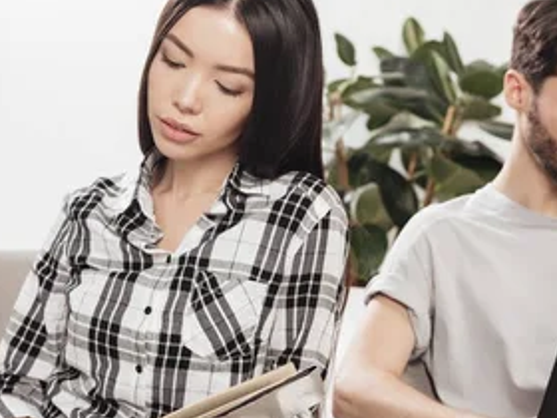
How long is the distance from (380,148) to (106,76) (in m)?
0.80

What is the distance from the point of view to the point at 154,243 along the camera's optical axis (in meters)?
1.56

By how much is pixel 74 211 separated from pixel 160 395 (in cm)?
28

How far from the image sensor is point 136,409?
1.50 meters

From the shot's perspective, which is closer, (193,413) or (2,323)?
(193,413)

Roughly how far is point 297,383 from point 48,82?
2235 millimetres

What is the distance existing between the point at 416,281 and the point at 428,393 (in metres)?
0.15

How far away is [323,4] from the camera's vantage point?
327 centimetres

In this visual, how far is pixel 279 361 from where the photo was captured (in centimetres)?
149

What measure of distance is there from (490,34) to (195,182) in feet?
5.99

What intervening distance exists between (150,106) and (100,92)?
1756 mm

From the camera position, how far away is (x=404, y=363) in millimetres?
1722

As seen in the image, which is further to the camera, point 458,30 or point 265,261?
point 458,30

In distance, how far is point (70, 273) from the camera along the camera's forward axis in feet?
5.22

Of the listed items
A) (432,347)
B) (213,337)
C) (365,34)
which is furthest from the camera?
(365,34)

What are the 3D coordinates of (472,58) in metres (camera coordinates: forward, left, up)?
(3.28, -0.49, 0.38)

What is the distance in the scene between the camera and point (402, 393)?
1.60 m

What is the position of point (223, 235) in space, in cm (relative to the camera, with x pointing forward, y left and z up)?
(154, 6, -3)

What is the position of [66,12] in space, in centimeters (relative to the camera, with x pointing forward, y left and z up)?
(330, 53, 49)

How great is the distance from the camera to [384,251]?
290 cm

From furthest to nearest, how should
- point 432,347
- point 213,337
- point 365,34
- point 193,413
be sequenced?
point 365,34 > point 432,347 > point 213,337 > point 193,413

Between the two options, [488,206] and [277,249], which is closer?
[277,249]

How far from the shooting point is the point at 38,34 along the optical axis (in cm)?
330
